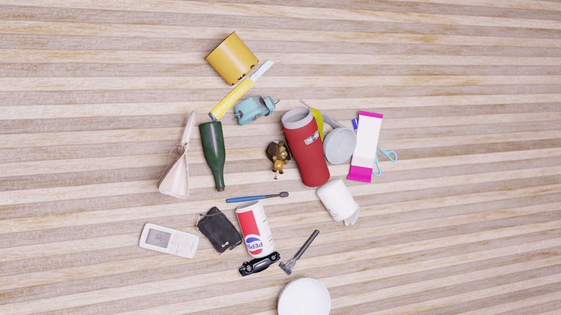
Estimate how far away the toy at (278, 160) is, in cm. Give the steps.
Edges: (272, 141), (282, 173)
Real size across the line of sight ≈ 8.8 cm
Size in the image = √((282 − 272)² + (173 − 141)²) = 34 px
Focal length ≈ 400 px
Depth = focal length × real size ÷ size in the image = 400 × 8.8 ÷ 34 = 103.5 cm
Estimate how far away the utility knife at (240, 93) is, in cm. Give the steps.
Edges: (211, 118), (270, 60)
Real size across the line of sight ≈ 21.3 cm
Size in the image = √((270 − 211)² + (118 − 60)²) = 83 px
Depth = focal length × real size ÷ size in the image = 400 × 21.3 ÷ 83 = 102.7 cm
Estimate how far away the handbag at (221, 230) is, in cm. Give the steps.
Edges: (200, 213), (231, 249)
Real size across the line of sight ≈ 11.9 cm
Size in the image = √((231 − 200)² + (249 − 213)²) = 48 px
Depth = focal length × real size ÷ size in the image = 400 × 11.9 ÷ 48 = 99.2 cm
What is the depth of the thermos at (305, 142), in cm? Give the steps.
Edges: (294, 108), (318, 186)
Real size across the line of sight ≈ 20.9 cm
Size in the image = √((318 − 294)² + (186 − 108)²) = 82 px
Depth = focal length × real size ÷ size in the image = 400 × 20.9 ÷ 82 = 102.0 cm
